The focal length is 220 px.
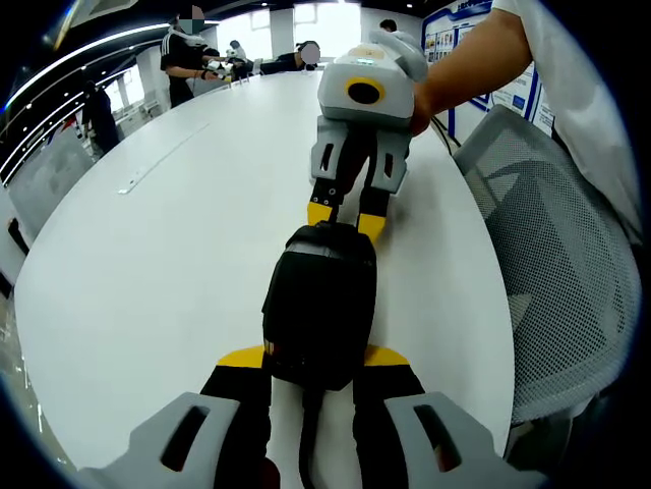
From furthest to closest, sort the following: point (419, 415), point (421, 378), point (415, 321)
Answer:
point (415, 321), point (421, 378), point (419, 415)

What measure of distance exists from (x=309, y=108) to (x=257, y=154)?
28.7 centimetres

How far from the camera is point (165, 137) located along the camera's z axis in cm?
44.1

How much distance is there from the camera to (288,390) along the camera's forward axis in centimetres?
11.9

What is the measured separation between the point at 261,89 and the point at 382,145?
91.7 centimetres

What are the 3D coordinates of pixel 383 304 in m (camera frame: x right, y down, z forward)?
(0.048, 0.044, 0.160)

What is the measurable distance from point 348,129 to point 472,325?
203 mm

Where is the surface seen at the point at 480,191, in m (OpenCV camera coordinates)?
(0.265, -0.095, 0.280)

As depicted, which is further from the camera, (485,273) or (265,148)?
(265,148)

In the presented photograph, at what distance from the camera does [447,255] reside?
191mm

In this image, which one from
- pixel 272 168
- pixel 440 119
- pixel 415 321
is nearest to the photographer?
pixel 415 321

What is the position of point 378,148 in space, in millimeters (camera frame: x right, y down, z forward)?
(50, -88, 171)

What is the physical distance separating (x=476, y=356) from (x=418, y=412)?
0.405 ft

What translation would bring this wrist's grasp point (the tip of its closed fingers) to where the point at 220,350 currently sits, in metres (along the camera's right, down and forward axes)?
(-0.079, 0.018, 0.018)

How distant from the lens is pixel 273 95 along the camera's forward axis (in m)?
0.63

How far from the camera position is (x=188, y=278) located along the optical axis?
171 mm

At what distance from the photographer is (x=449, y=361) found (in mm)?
128

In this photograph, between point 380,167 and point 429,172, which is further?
point 429,172

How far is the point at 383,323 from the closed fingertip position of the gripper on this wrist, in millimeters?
55

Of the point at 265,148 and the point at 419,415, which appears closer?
the point at 419,415

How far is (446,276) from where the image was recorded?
0.17 m

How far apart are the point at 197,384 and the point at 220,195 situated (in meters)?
0.22

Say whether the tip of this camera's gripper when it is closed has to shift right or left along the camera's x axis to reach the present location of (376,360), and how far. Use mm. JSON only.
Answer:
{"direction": "right", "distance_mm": 22}

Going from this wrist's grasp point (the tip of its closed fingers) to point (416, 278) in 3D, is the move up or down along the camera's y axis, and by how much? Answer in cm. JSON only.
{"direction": "up", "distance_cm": 3.2}

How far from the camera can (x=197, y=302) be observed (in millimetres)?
157

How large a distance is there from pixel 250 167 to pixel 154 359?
27.1 centimetres

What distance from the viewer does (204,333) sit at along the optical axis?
14.1cm
